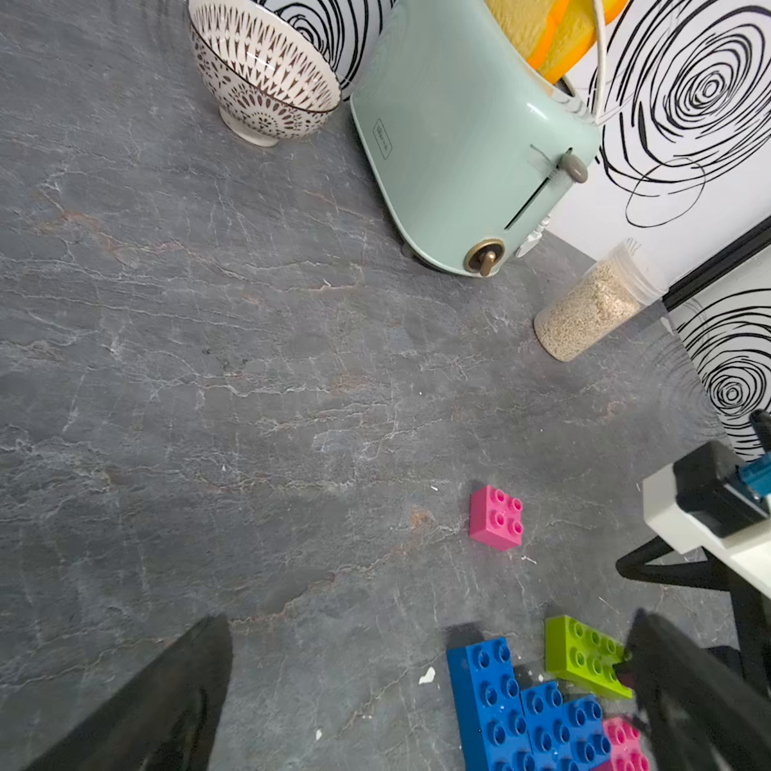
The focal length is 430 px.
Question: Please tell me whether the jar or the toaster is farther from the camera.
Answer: The jar.

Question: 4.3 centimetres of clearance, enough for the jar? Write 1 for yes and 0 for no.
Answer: 0

